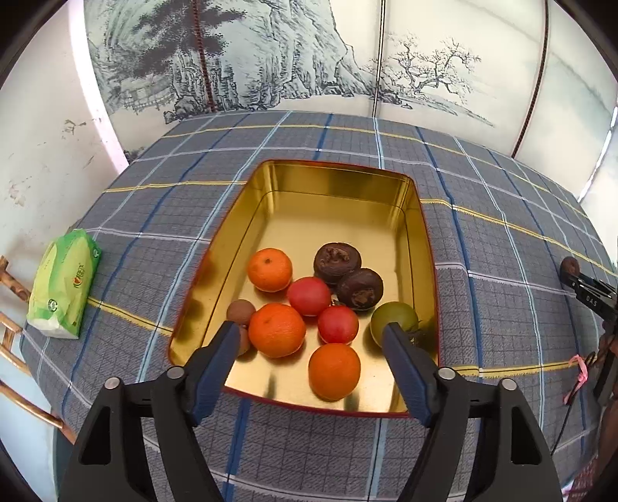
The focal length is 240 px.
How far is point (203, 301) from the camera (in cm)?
17.5
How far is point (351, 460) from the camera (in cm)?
12.5
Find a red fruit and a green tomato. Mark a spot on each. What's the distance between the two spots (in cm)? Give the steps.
Red fruit: pixel (308, 293), depth ≈ 17.8 cm
Green tomato: pixel (400, 312), depth ≈ 16.2 cm
Offset in the image plane ≈ 6.9 cm
Depth offset = 17.8 − 16.2 = 1.6 cm
Straight-line distance = √(offset in the image plane² + depth offset²) = √(6.9² + 1.6²) = 7.1 cm
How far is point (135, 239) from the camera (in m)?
0.253
